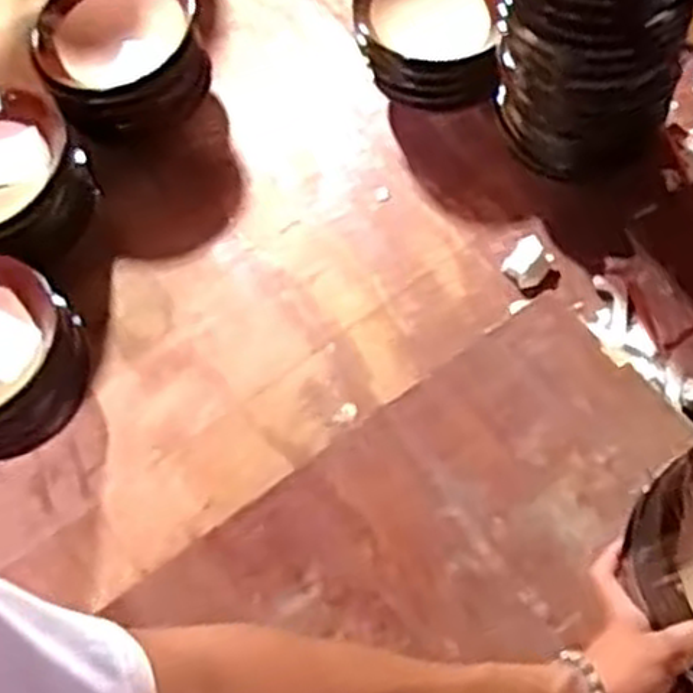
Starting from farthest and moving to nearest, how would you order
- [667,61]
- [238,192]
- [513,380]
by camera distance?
[238,192] > [513,380] > [667,61]

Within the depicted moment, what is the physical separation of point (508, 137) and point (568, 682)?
1.851 ft

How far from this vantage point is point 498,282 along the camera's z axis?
1.003 meters

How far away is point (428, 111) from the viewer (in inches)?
42.06

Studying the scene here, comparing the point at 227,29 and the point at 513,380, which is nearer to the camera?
the point at 513,380

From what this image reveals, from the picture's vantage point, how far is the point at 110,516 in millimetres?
970

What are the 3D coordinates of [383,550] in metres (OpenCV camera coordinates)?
(0.032, 0.162, 0.874)

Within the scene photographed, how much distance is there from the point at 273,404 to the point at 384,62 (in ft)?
1.148

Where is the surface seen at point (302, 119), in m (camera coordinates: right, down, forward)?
(-0.048, -0.248, 1.122)

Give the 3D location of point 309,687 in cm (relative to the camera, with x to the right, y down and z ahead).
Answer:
(-1.6, 16.6, 54.7)

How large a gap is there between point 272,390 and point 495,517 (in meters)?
0.250

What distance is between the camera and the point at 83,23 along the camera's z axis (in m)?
1.053

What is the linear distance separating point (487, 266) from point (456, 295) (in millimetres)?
42

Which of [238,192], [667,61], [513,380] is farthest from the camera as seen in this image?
[238,192]

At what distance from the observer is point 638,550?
28.44 inches

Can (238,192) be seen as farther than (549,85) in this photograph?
Yes

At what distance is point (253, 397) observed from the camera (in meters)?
1.000

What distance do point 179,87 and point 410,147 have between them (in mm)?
243

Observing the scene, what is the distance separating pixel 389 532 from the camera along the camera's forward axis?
0.899 meters

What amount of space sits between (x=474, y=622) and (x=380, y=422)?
0.595 feet

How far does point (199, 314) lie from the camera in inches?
41.06

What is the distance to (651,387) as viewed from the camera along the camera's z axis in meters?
0.898
